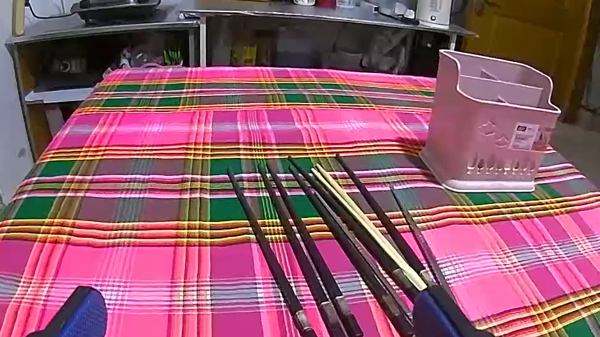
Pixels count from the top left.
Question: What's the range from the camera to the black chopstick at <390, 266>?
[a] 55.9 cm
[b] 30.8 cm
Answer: b

